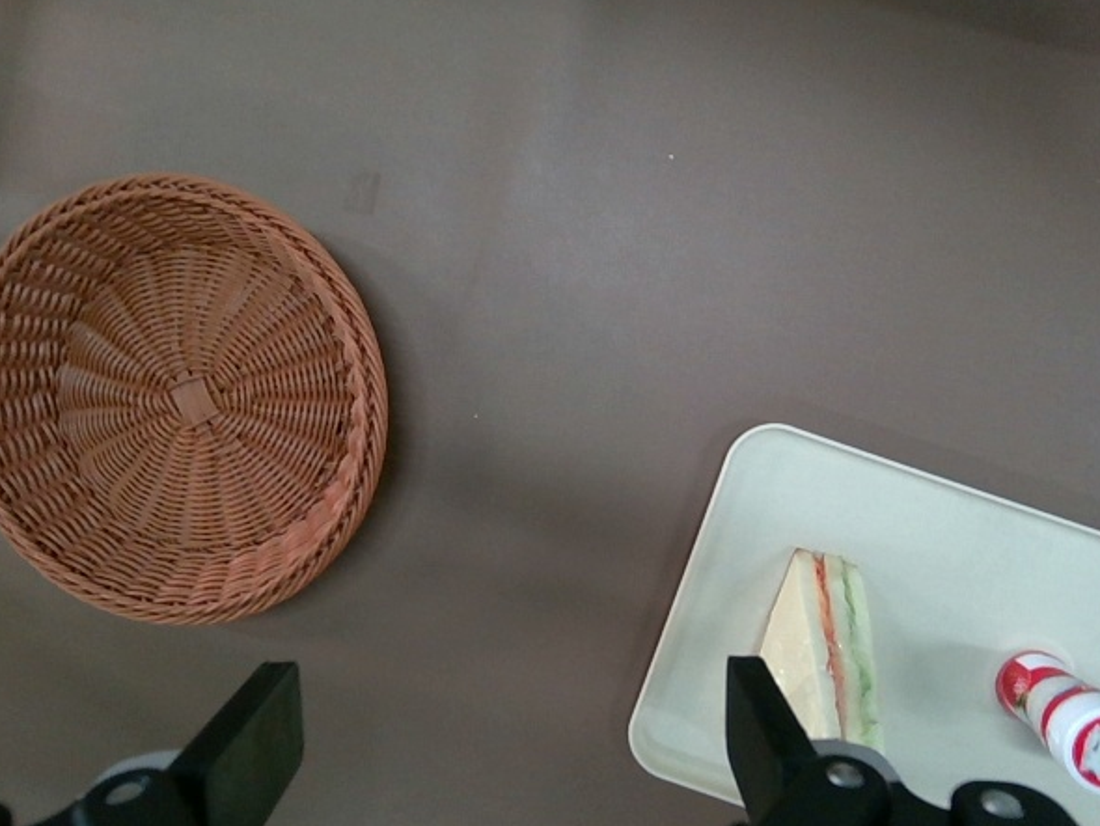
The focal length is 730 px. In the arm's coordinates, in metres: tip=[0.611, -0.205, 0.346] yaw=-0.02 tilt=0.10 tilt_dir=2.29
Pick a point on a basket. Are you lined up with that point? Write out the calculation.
Basket: pixel (174, 383)
Spot straight below the gripper: (576, 433)
Error right in the image ~ -0.287 m
Error up in the image ~ 0.038 m
Image right, in the arm's axes = (cos(yaw), sin(yaw)) = (cos(-0.02), sin(-0.02)) = (1.000, -0.020)
Image up, in the arm's axes = (-sin(yaw), cos(yaw)) = (0.020, 1.000)
Move = error right * image right + error up * image up = -0.287 * (1.000, -0.020) + 0.038 * (0.020, 1.000) = (-0.286, 0.044) m
Goal = tip + move = (0.611, -0.205) + (-0.286, 0.044) = (0.325, -0.161) m
Length of the move = sqrt((-0.286)**2 + 0.044**2) = 0.289 m
Lined up (within 0.02 m)? 0.289 >= 0.02, so no
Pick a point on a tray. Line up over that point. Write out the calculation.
Tray: pixel (977, 578)
Spot straight below the gripper: (576, 433)
Error right in the image ~ 0.274 m
Error up in the image ~ -0.101 m
Image right, in the arm's axes = (cos(yaw), sin(yaw)) = (cos(-0.02), sin(-0.02)) = (1.000, -0.020)
Image up, in the arm's axes = (-sin(yaw), cos(yaw)) = (0.020, 1.000)
Move = error right * image right + error up * image up = 0.274 * (1.000, -0.020) + (-0.101) * (0.020, 1.000) = (0.272, -0.106) m
Goal = tip + move = (0.611, -0.205) + (0.272, -0.106) = (0.883, -0.311) m
Length of the move = sqrt(0.272**2 + (-0.106)**2) = 0.292 m
Lined up already (within 0.02 m)? 0.292 >= 0.02, so no
